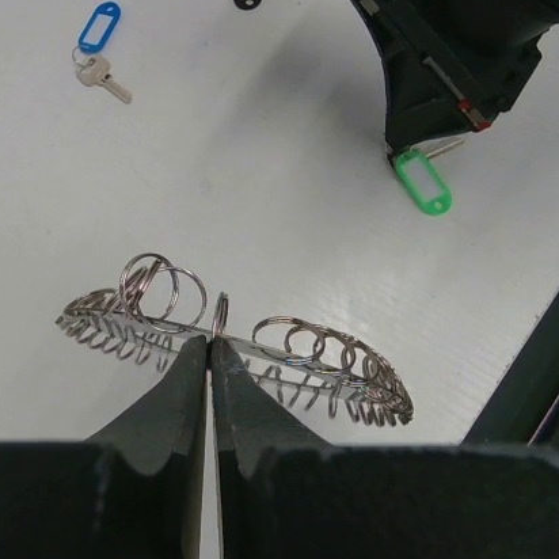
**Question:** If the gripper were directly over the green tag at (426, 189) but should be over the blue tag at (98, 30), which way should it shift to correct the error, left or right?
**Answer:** Left

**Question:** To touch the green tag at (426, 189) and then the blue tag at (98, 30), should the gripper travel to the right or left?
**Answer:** Left

